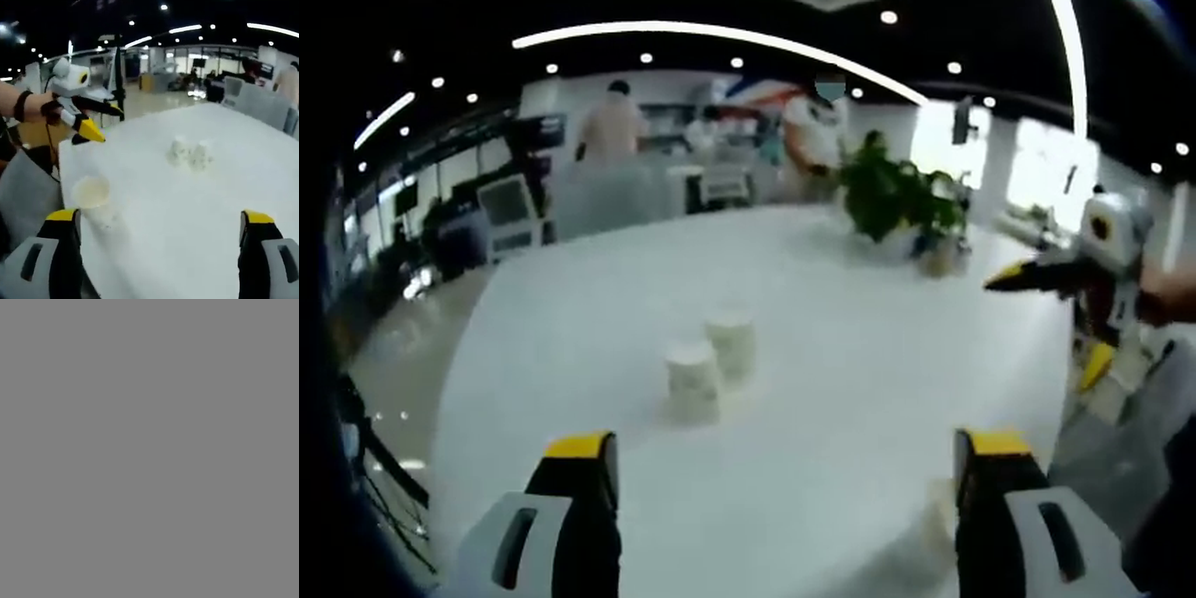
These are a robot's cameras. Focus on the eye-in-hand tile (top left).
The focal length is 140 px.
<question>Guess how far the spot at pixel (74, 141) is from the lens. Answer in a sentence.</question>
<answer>In camera coordinates, the spot at pixel (74, 141) has a depth of 0.56 m.</answer>
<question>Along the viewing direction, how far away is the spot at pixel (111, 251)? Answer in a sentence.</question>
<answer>The distance from the camera to the spot at pixel (111, 251) is 0.21 m.</answer>
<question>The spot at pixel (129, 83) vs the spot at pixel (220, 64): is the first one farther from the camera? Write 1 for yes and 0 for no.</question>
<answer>1</answer>
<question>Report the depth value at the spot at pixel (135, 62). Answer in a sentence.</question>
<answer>Looking through the camera, the spot at pixel (135, 62) is about 4.74 m away.</answer>
